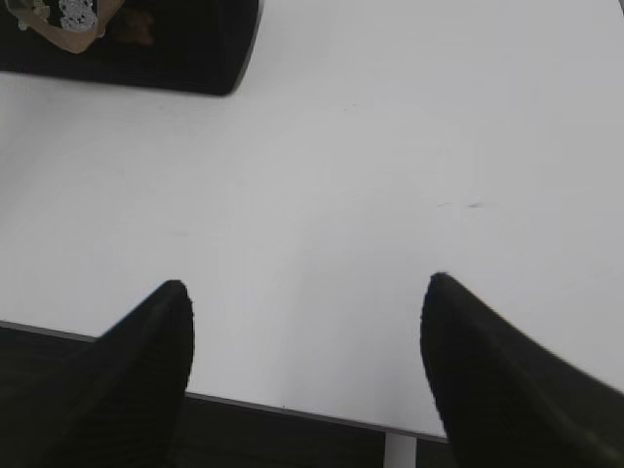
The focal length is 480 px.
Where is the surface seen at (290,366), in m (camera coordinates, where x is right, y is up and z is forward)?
(-0.016, -0.101, 0.325)

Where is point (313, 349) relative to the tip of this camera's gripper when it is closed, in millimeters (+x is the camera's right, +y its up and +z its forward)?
(1, -67, 210)

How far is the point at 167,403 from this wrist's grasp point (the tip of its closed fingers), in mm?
38

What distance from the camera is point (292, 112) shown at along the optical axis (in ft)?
1.488

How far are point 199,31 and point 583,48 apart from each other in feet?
1.310

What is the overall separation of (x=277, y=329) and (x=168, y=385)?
9.49 inches

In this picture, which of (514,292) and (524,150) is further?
(524,150)

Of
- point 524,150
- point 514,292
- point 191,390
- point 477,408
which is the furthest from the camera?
point 524,150

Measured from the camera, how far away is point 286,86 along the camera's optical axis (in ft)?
1.553

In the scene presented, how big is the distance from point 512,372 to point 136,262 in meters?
0.331

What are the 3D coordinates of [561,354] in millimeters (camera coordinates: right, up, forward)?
(171, -96, 334)

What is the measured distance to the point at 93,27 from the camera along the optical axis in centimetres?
41.6

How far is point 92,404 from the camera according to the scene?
69 millimetres

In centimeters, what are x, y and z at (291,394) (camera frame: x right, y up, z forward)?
(-1.5, -11.7, 31.5)

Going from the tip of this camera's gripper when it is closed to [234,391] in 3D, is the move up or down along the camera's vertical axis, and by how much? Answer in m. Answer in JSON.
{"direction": "down", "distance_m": 0.089}

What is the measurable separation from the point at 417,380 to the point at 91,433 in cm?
28.5

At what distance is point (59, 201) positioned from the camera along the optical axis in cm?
39.2

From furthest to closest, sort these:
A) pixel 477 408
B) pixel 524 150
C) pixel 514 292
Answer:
pixel 524 150, pixel 514 292, pixel 477 408

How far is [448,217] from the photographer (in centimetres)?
39.3

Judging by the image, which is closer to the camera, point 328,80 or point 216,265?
point 216,265

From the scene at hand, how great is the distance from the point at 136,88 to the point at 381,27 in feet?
0.872

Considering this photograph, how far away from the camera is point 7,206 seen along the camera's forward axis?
0.388 meters

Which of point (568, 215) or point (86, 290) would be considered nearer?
point (86, 290)

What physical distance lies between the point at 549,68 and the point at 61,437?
543 mm

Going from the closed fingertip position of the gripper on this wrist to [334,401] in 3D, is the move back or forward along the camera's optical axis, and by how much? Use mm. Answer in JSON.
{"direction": "forward", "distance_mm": 192}

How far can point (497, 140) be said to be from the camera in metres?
0.440

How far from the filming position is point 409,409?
0.311m
